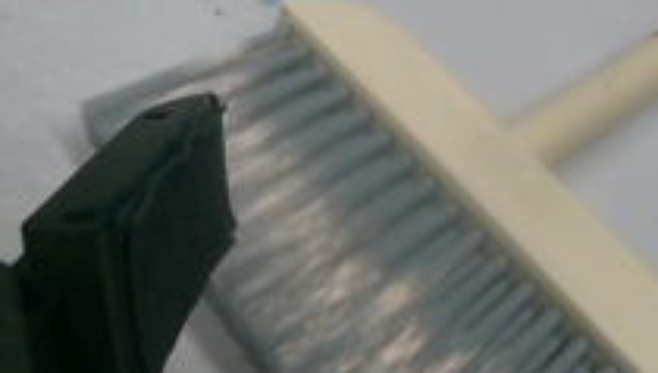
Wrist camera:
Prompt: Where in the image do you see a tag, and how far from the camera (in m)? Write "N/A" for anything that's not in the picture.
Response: N/A

